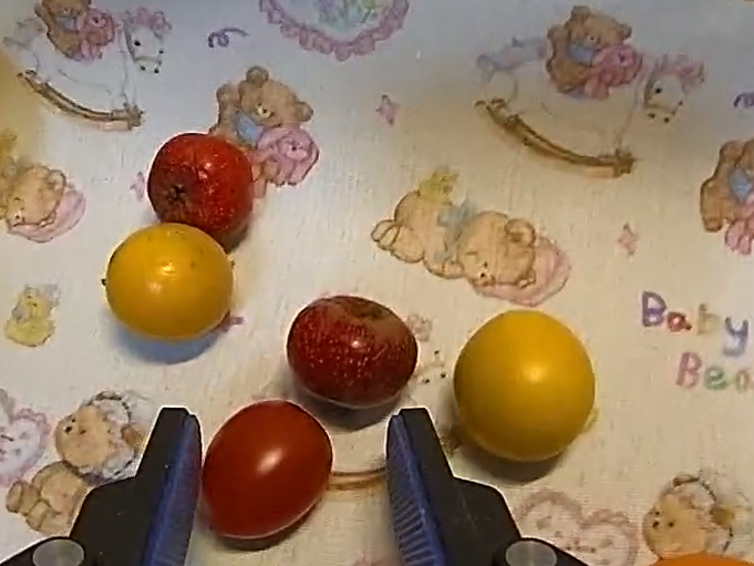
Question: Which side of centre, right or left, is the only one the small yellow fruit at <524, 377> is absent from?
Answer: Left

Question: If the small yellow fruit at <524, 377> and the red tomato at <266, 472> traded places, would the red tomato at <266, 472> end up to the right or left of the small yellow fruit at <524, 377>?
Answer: Right

